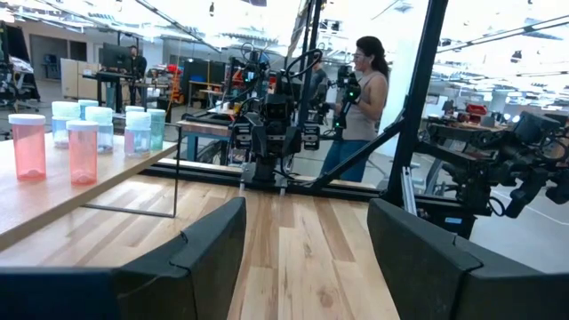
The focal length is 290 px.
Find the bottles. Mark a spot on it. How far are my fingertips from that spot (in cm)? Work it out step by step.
Where the fingertips would meet: at (313, 212), depth ≈ 11.0 cm
Bottles: at (82, 152), depth ≈ 28.4 cm
Forward = object depth - fingertip depth = 28.4 - 11.0 = 17.4 cm
Right of the fingertips ≈ -21.3 cm
Down from the fingertips ≈ -2.9 cm
Total distance = √(forward² + right² + down²) = √(17.4² + (-21.3)² + (-2.9)²) = 27.7 cm
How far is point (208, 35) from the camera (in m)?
4.346
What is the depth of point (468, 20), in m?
4.113
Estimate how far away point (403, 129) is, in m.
0.732
